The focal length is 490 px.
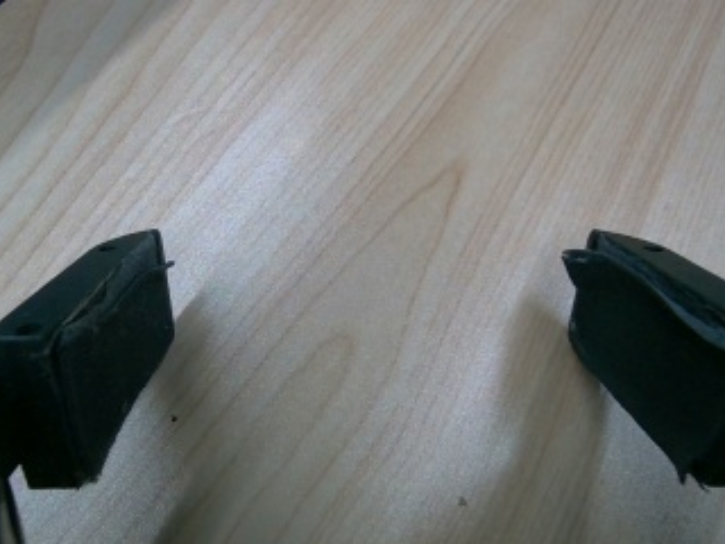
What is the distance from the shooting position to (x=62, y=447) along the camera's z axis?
0.193 feet

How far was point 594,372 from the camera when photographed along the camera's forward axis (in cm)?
9.6

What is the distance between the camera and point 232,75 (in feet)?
0.42

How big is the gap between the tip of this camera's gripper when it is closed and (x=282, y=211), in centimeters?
2.0

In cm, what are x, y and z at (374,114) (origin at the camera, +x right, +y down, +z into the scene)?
(0.3, -4.0, 12.4)

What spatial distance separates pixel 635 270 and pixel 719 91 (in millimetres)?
93

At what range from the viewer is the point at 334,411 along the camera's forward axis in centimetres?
9.4

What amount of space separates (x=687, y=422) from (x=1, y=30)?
178 mm

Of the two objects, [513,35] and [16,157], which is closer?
[16,157]

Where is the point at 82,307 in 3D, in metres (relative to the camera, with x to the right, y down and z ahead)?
(-0.037, 0.005, 0.063)

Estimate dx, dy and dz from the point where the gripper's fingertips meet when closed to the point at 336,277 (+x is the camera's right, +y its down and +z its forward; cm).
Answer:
(-0.5, 0.6, -0.2)

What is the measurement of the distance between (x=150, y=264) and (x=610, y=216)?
99 mm

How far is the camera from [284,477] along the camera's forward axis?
89 mm

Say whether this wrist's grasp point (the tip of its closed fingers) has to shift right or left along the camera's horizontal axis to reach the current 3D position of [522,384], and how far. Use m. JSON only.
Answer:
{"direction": "right", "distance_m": 0.032}

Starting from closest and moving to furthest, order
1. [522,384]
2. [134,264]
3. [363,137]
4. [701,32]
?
[134,264] → [522,384] → [363,137] → [701,32]

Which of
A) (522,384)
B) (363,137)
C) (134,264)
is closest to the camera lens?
(134,264)

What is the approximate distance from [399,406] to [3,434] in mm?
64

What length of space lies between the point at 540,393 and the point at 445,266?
1.25 inches

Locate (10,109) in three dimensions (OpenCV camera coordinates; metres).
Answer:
(-0.089, -0.041, 0.119)

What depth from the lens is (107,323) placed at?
66 mm

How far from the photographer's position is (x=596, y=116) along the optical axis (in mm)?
127

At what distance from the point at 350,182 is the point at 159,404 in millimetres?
63

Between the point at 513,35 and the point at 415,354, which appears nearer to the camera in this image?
the point at 415,354

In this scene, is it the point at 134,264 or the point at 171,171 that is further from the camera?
the point at 171,171

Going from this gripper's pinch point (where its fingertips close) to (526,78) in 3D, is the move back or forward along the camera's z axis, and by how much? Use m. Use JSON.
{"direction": "forward", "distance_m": 0.024}

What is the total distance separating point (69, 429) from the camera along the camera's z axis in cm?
5.8

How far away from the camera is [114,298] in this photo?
69mm
